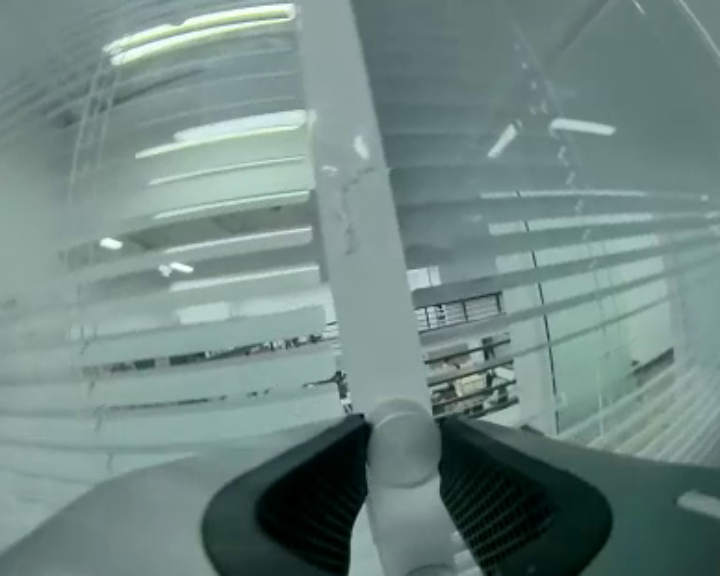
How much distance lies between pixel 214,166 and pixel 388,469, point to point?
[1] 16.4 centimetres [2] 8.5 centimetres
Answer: [1]
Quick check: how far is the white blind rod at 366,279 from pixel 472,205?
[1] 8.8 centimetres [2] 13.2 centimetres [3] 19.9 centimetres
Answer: [1]
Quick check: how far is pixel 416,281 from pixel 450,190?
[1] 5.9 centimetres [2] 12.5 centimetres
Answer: [1]
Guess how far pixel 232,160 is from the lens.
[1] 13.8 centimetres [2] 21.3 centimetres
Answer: [1]
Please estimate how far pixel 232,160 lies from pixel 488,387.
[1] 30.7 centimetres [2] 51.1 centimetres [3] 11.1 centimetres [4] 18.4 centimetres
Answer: [4]
